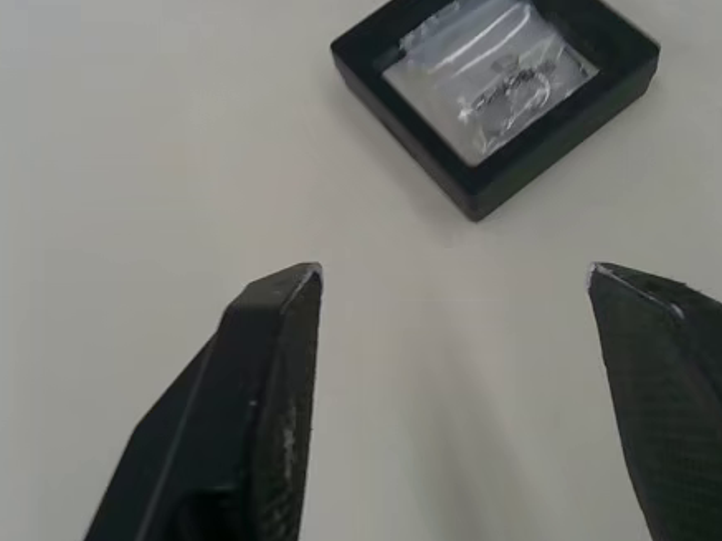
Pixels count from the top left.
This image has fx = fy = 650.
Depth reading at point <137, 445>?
64 mm
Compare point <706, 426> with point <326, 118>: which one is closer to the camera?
point <706, 426>
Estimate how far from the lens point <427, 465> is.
164 mm
